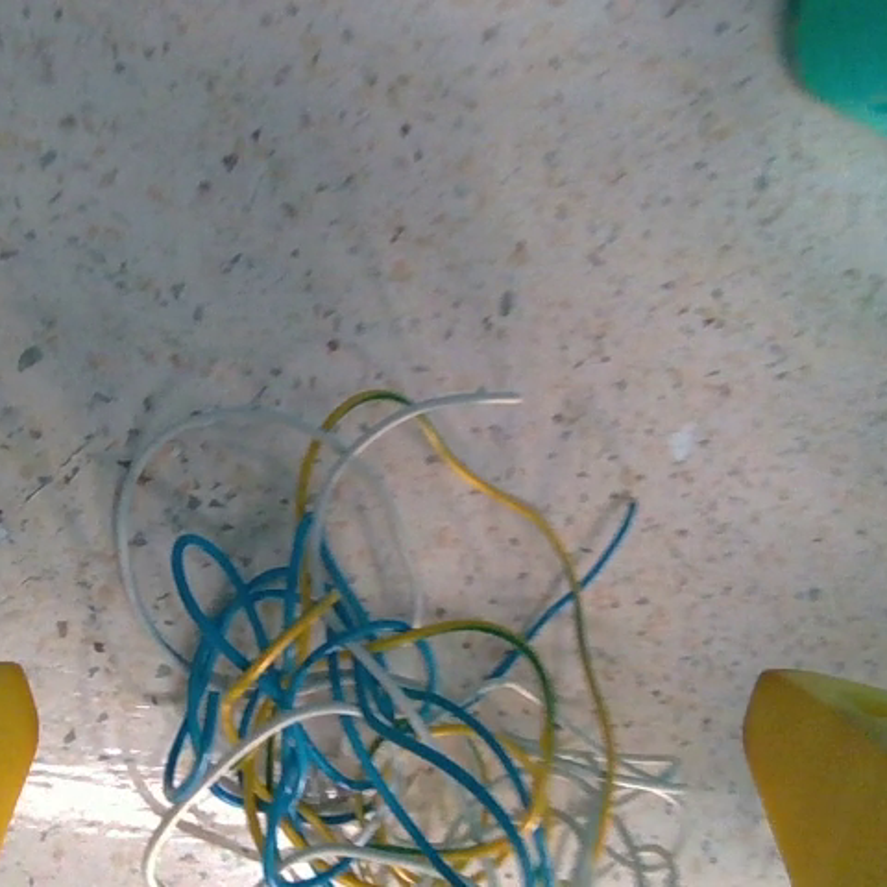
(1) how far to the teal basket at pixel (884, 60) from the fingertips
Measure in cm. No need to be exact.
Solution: around 18 centimeters
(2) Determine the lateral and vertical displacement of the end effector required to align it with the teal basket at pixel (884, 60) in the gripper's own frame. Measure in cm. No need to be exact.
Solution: 11 centimeters right / 8 centimeters up
